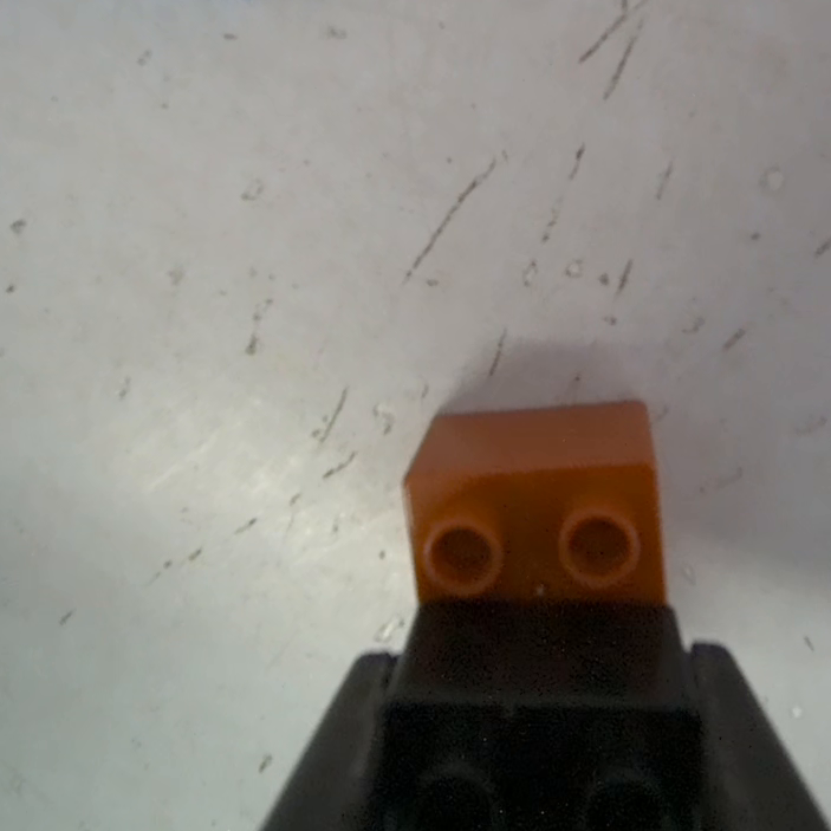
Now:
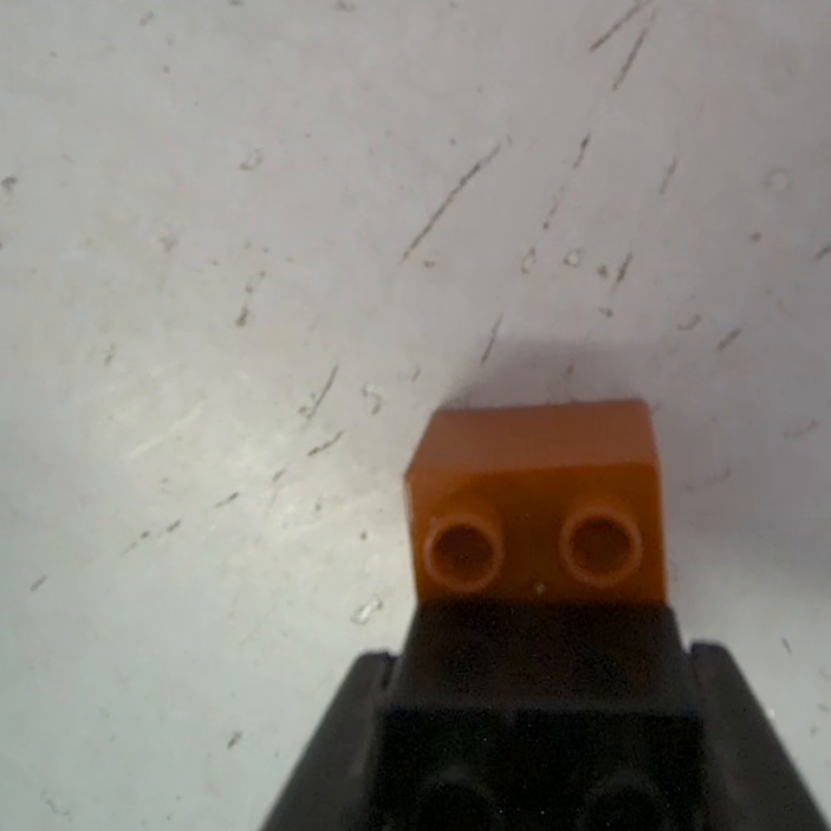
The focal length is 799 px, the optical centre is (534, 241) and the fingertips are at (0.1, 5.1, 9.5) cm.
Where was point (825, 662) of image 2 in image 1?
out of view
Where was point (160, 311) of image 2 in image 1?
[171, 343]
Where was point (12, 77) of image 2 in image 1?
[16, 123]
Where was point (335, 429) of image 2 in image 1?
[349, 451]
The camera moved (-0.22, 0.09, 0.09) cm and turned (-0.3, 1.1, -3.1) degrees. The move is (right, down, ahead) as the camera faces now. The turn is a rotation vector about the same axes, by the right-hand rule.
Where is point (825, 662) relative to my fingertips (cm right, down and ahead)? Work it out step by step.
Same point in image 1: out of view, so can't triangulate
Estimated depth ≈ 12.0 cm
Right of the camera ≈ 4.4 cm
Down from the camera ≈ 5.9 cm
From the fingertips = (right, down, depth) - fingertips = (4.4, 5.9, 12.0) - (0.1, 5.1, 9.5) = (4.3, 0.8, 2.5) cm
If I closed now, would that point be between the fingertips? no
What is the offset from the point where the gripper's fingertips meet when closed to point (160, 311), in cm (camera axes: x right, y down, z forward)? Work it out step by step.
Same point in image 1: (171, 343)
Lens distortion: small
Without the rotation = (171, 343) rotated by (0.3, -1.1, 3.1) degrees = (148, 319)
Disparity in x = 148 - 160 = -12 px
Pixels from centre = 148 - 534 = -386 px
Depth = (focal length · move right - pixels from centre · move ahead) / disparity = (799 · (-0.22) - (-386) · 0.09) / (-12) = (-175.78 - (-34.74)) / (-12) = -141.04 / (-12) = 11.8 cm
Right of the camera = (x - centre x) · depth / focal length = (160 - 534) · 11.8 / 799 = -5.5 cm
Down from the camera = (y - centre y) · depth / focal length = (311 - 241) · 11.8 / 799 = 1.0 cm
From the fingertips = (right, down, depth) - fingertips = (-5.5, 1.0, 11.8) - (0.1, 5.1, 9.5) = (-5.6, -4.1, 2.3) cm
If I closed now, would that point be between the fingertips? no
